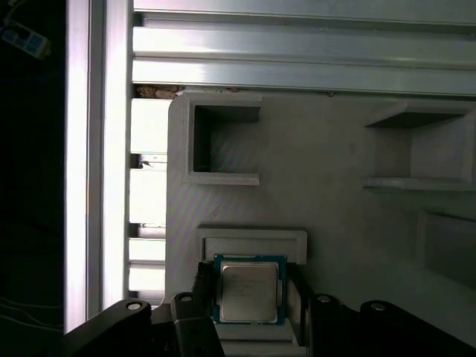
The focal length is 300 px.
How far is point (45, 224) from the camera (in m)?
0.99
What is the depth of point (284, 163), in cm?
16.2
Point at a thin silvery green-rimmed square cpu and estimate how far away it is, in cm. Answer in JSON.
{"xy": [250, 288], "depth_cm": 15.2}
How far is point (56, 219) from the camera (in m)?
0.99
